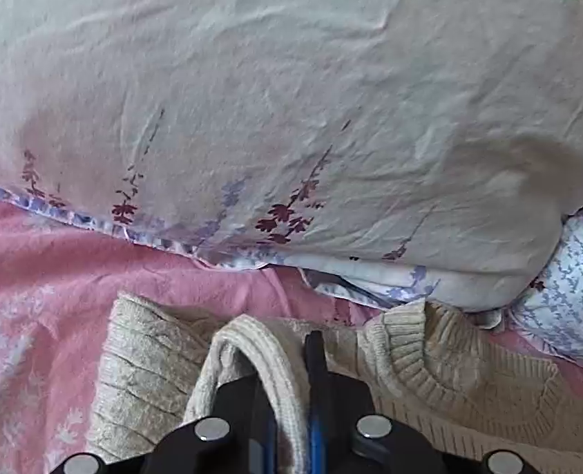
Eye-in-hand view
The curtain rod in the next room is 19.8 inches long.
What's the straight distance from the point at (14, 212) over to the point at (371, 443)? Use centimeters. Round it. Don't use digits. Nineteen centimetres
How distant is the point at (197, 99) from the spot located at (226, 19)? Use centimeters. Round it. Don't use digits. Three centimetres
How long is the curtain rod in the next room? 19.8 inches
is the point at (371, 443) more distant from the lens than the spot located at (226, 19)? No
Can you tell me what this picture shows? A black gripper is at a beige knit sweater lying on pink patterned bedding, with pale floral pillows behind it.
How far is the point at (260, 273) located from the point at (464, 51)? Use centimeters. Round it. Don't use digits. Fourteen centimetres
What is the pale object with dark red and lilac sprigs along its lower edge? It looks like a pillow with a floral print.
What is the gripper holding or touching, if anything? A fold of beige knit fabric
